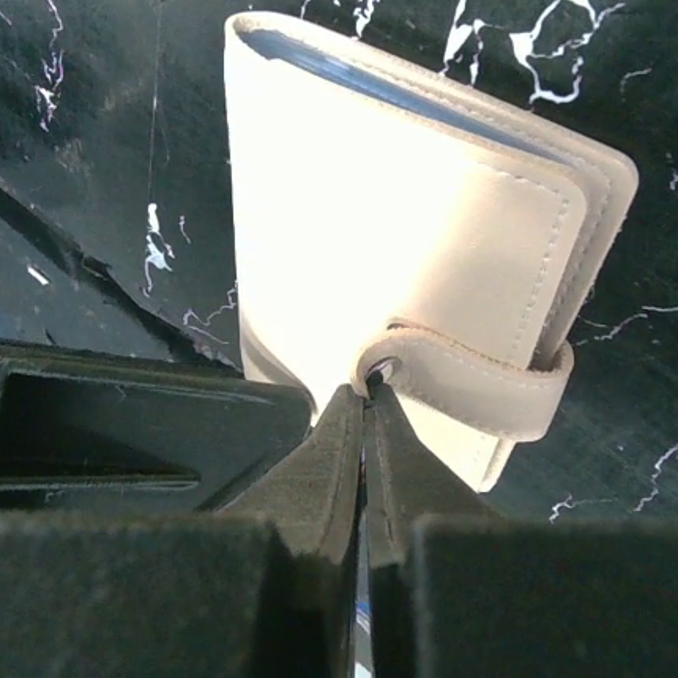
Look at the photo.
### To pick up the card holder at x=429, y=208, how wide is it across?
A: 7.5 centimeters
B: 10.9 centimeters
A

